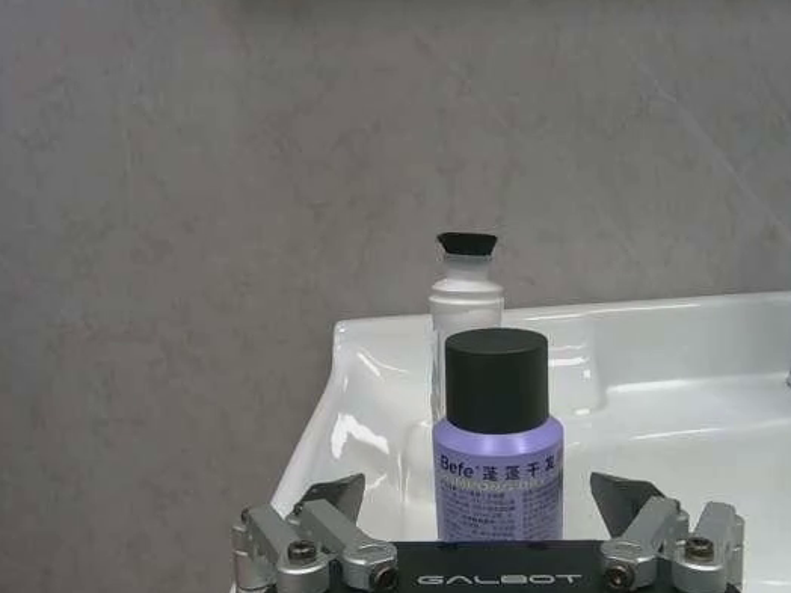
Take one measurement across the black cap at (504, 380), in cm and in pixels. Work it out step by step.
Physical span: about 3.2 cm
Edges: (446, 380), (547, 380)
Span in pixels = 547 - 446 = 101 px
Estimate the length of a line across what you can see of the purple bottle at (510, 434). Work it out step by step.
Physical span: about 4.2 cm
Edges: (433, 434), (562, 434)
Span in pixels = 562 - 433 = 129 px
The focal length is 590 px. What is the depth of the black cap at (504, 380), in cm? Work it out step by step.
Depth = focal length * physical span / span in pixels = 590 * 3.2 / 101 = 18.7 cm
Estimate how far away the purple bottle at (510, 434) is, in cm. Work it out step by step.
Depth = focal length * physical span / span in pixels = 590 * 4.2 / 129 = 19.2 cm
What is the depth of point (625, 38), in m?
0.467
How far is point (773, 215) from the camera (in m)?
0.511
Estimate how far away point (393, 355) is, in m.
0.480
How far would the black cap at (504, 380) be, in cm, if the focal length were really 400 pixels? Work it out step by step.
Depth = focal length * physical span / span in pixels = 400 * 3.2 / 101 = 12.7 cm
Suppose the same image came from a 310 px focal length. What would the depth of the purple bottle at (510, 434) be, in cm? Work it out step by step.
Depth = focal length * physical span / span in pixels = 310 * 4.2 / 129 = 10.1 cm
